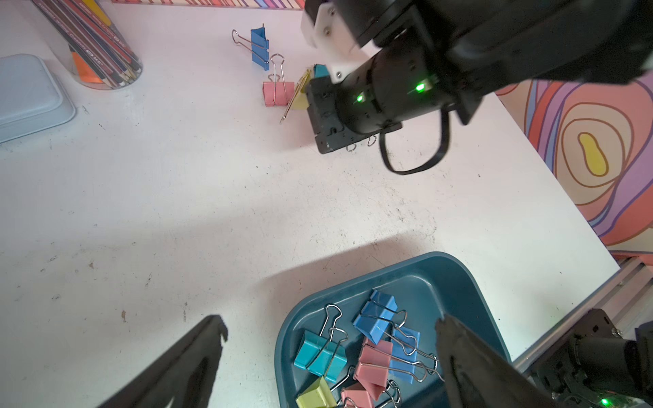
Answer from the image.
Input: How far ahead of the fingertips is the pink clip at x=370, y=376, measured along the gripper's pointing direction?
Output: ~7.7 cm
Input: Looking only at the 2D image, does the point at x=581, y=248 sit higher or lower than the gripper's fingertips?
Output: higher
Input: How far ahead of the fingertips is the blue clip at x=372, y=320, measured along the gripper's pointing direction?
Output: ~12.4 cm
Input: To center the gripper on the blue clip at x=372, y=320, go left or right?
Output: right
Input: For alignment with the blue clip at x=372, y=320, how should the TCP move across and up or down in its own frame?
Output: 5.5 cm to the right; 16.0 cm down
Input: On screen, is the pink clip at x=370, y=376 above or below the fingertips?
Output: below
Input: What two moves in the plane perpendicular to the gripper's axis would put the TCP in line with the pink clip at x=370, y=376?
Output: 4.7 cm to the right; 18.2 cm down
